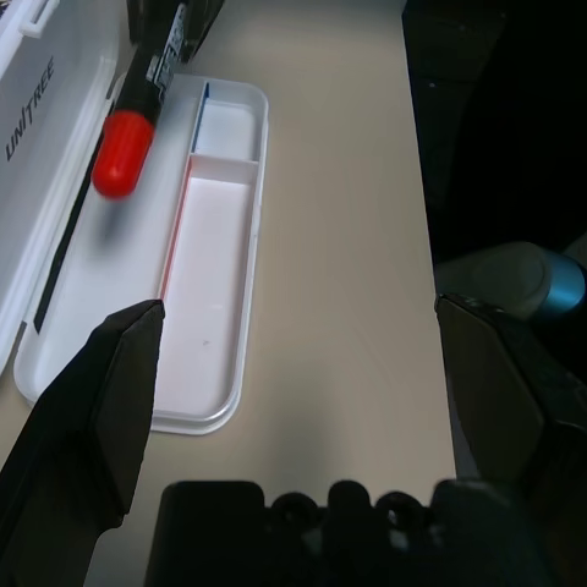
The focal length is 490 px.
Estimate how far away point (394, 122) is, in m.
0.31
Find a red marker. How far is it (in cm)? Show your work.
Pixel: (130, 127)
Edge pixels: (120, 92), (161, 105)
Span in pixels = sqrt((161 - 120)**2 + (105 - 92)**2) = 43 px
Real span ~ 1.7 cm
Distance = focal length * real span / span in pixels = 490 * 1.7 / 43 = 19.4 cm
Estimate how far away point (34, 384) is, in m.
0.19
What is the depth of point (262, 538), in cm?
5.9
